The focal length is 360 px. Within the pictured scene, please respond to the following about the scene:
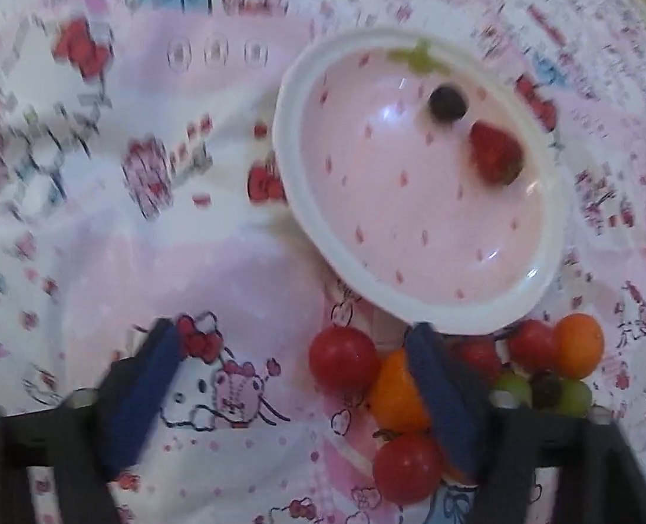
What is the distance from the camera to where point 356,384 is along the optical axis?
153 millimetres

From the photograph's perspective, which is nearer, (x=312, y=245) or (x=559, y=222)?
(x=312, y=245)

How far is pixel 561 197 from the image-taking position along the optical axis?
212 millimetres

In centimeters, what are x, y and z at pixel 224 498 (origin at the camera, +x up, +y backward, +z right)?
(-10.8, -13.4, -4.1)

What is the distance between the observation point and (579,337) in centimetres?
18.2

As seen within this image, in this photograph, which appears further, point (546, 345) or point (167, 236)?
point (546, 345)

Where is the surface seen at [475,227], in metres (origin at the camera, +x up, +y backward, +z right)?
(0.020, -0.216, 0.097)

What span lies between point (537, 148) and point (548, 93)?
67 millimetres

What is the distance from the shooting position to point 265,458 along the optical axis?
14.6 centimetres

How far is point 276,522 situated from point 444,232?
179 mm

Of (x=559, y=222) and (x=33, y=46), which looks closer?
(x=33, y=46)

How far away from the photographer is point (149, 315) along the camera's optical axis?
0.451 ft

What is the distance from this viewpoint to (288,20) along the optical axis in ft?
0.622

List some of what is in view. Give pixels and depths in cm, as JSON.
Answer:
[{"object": "dark grape", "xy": [446, 103], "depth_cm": 21.3}, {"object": "orange", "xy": [393, 394], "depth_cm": 14.9}, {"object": "strawberry", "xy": [495, 150], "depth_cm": 20.6}, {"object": "pink plate", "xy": [379, 218], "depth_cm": 19.8}, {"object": "tomato", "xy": [342, 358], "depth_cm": 15.0}]

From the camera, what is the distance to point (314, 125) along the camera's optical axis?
0.624 feet

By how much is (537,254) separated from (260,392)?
0.184 meters

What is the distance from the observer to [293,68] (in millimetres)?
176

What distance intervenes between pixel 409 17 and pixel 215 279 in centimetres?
23.6
